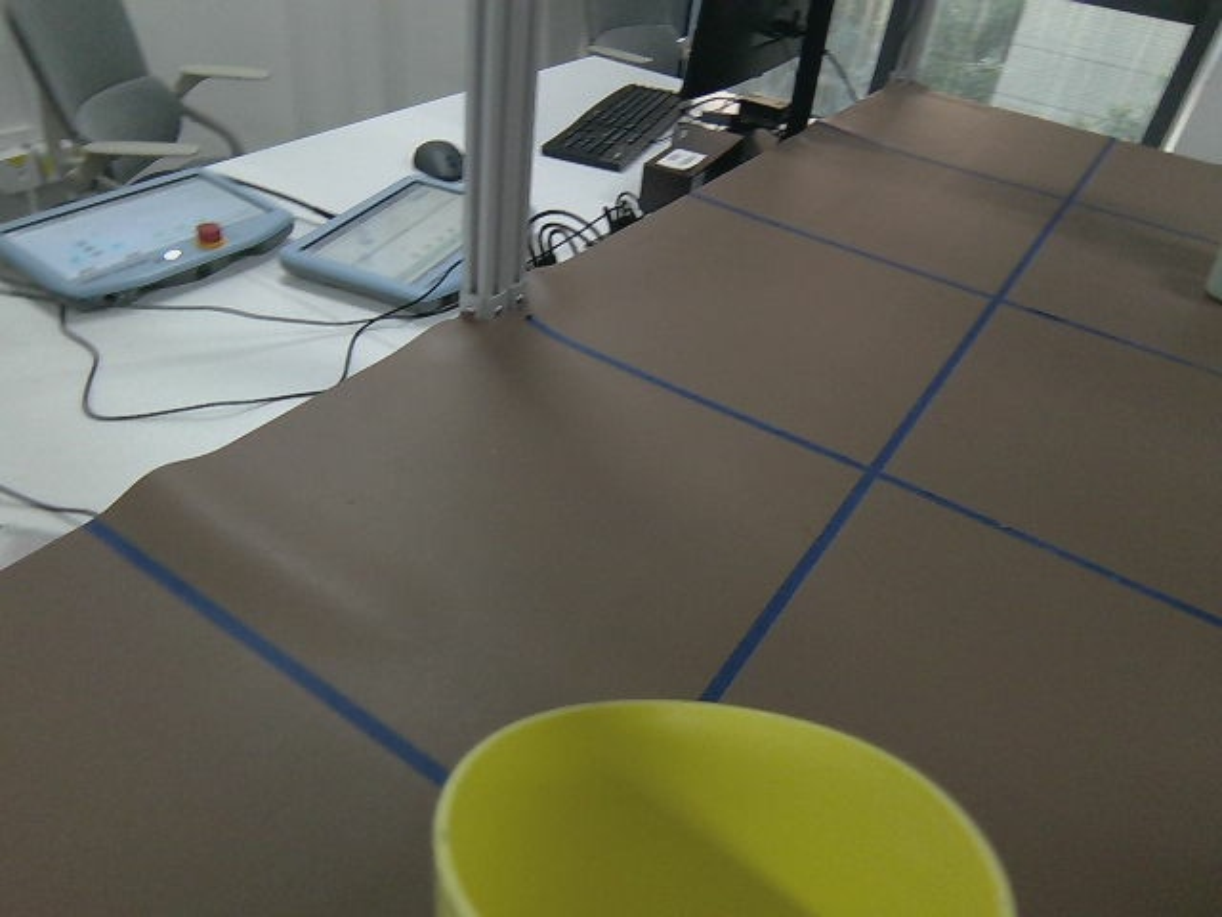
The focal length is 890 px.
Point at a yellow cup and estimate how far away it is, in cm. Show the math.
Position in the image: (625, 807)
Endpoints: (438, 809), (959, 809)
Size in the image = 959 - 438 = 521 px
Physical size ≈ 7.9 cm
Distance from the camera = focal length · physical size / size in the image = 890 · 7.9 / 521 = 13.5 cm
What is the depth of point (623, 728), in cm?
14.7
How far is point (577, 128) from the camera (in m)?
1.536
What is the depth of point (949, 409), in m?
0.789
